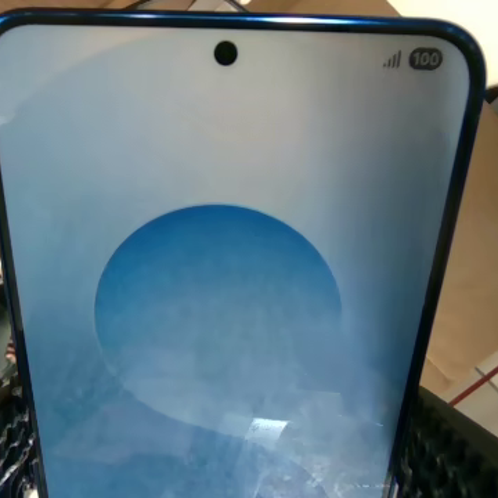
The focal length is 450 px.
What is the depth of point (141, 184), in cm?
7.3
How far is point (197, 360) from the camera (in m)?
0.084
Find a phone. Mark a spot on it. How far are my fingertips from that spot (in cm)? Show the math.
Where the fingertips would meet: at (213, 408), depth ≈ 9.5 cm
Phone: at (228, 151), depth ≈ 7.1 cm
Forward = object depth - fingertip depth = 7.1 - 9.5 = -2.4 cm
Right of the fingertips ≈ 0.3 cm
Down from the fingertips ≈ -4.9 cm
Distance = √(forward² + right² + down²) = √((-2.4)² + 0.3² + (-4.9)²) = 5.5 cm
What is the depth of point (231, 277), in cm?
7.8
